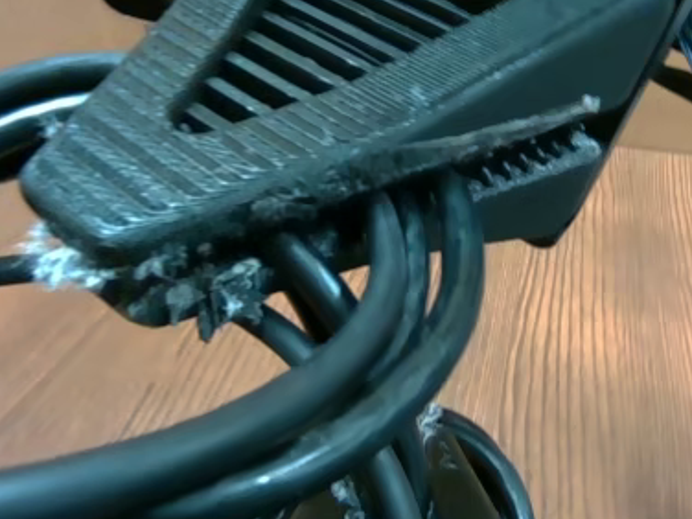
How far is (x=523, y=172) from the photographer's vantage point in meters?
0.08

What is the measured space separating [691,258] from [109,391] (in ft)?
1.83

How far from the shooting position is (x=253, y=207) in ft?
0.20

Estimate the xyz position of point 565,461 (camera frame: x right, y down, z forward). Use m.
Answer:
(0.161, 0.147, 0.425)

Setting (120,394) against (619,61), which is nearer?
(619,61)

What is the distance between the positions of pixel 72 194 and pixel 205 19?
0.03 m

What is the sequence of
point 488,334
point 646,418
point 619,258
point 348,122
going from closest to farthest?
point 348,122 < point 646,418 < point 488,334 < point 619,258

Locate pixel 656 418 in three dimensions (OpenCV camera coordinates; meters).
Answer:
(0.241, 0.124, 0.443)

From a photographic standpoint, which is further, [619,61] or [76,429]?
[76,429]

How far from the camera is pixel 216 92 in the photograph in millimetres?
67

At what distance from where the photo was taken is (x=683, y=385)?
46.4 centimetres

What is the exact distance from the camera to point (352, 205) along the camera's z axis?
68mm

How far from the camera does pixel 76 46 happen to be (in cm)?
71.8

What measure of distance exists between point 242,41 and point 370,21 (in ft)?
0.06

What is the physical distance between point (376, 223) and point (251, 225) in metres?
0.01

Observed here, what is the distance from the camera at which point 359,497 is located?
7.0 centimetres

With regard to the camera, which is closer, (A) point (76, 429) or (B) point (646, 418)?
(B) point (646, 418)

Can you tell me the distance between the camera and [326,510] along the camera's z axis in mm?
67

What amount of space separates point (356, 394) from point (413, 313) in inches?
0.44

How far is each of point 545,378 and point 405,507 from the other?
450 millimetres

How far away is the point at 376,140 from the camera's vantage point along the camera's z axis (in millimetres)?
62

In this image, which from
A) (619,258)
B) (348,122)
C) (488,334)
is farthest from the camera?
(619,258)

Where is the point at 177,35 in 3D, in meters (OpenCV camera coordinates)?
(-0.019, -0.026, 0.070)
